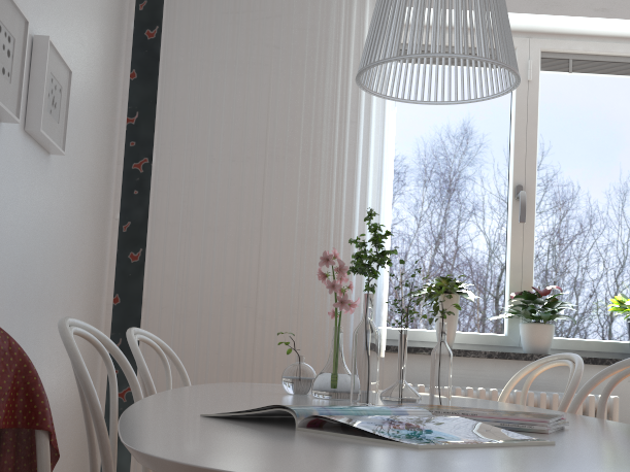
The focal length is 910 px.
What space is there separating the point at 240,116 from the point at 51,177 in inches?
50.6

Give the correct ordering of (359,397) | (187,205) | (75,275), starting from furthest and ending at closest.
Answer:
(187,205) > (75,275) > (359,397)

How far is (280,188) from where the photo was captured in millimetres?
3955

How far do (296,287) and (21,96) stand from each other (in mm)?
1806

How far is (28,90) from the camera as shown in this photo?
252cm

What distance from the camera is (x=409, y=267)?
4.26 metres

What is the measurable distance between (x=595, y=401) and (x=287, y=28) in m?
2.04

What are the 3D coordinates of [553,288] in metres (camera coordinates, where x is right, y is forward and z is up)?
(1.04, 4.07, -0.23)

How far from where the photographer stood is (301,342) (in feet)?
12.6

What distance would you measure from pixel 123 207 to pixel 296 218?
2.51ft

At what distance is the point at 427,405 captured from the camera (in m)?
1.59

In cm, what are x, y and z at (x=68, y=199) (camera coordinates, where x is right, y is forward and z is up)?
(-84, 308, 12)

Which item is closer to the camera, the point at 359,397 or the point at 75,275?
the point at 359,397

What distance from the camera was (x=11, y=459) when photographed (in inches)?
59.0

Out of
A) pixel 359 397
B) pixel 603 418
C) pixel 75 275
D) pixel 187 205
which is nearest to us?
pixel 359 397

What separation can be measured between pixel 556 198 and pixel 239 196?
4.92 ft

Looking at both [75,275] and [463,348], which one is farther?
[463,348]

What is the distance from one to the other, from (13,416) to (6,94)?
0.98 m

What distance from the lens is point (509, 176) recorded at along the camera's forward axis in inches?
170

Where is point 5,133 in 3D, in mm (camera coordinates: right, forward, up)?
(-796, 2326, 264)

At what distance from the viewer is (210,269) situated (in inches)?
153

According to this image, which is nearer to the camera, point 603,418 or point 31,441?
point 31,441

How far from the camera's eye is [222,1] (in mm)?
4012
